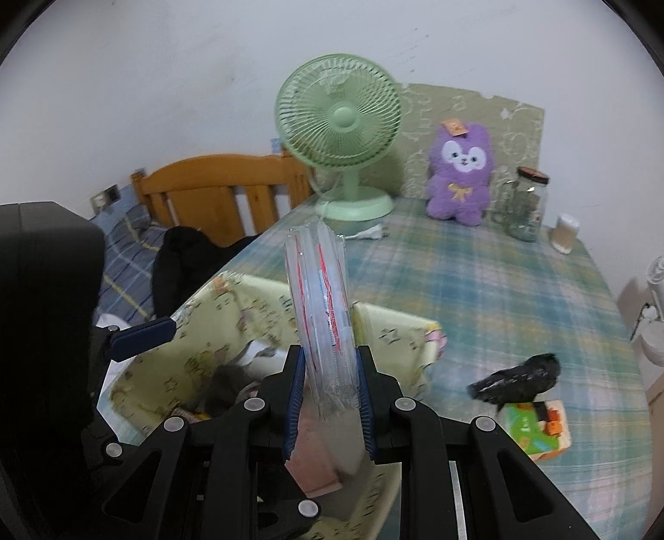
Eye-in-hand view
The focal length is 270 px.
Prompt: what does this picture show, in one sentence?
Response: a robot-style gripper holds a clear plastic-wrapped item above a patterned fabric bin, next to a plaid-covered table in a bedroom.

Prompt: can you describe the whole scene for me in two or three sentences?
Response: a black gripper is holding a clear plastic package with red lines over a pale yellow patterned bin with assorted items inside. behind it is a table with a plaid cover, holding a green fan, a purple plush toy, a glass jar and a few small things. a wooden headboard and a bed with dark fabric on it are off to the left.

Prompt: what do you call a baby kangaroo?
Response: a joey

Prompt: Give the depth of point [538, 310] relative to the camera. Report lengths in cm. Answer in a sentence.
Response: The camera is separated from point [538, 310] by 28.3 centimeters.

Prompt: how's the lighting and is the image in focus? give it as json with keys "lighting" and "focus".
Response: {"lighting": "soft indoor light, a bit dim, with the gripper in shadow", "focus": "mostly clear, slightly soft"}

Prompt: Tell me the distance from the viewpoint to point [167, 204]. Report lengths in cm. Answer in a sentence.
Response: Point [167, 204] lies at roughly 98.2 centimeters from the camera.

Prompt: camera distance: point [398, 231] less than point [530, 318]? True or false?
Response: false

Prompt: Let me know whether the point seen at [532, 423] is farther from the camera than 7 centimeters. True or false?
Response: true

